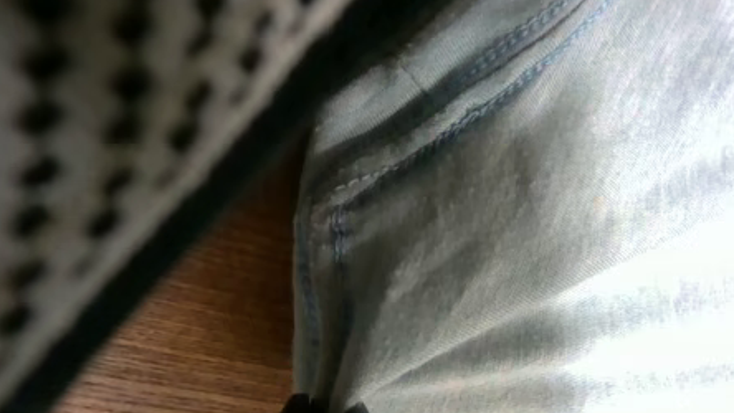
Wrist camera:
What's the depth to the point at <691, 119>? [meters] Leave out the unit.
0.112
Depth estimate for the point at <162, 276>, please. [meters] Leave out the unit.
0.099
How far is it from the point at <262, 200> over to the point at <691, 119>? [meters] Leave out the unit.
0.087
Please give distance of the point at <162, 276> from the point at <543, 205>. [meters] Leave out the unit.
0.075
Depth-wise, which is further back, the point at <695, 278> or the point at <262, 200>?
point at <695, 278>
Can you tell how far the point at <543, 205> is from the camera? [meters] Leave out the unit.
0.107
